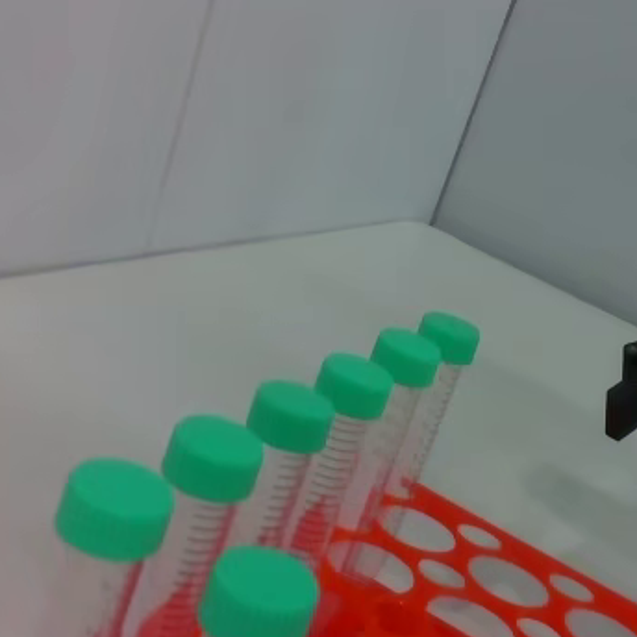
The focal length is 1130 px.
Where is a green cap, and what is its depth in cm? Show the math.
Position in the image: (258, 608)
Edge pixels: (207, 584), (311, 619)
Size in the image = √((311 − 207)² + (619 − 584)²) = 110 px
Actual size ≈ 1.9 cm
Distance = focal length × actual size ÷ size in the image = 1130 × 1.9 ÷ 110 = 19.5 cm
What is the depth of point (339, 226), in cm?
85.7
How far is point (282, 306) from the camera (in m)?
0.667
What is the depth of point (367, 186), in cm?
86.6
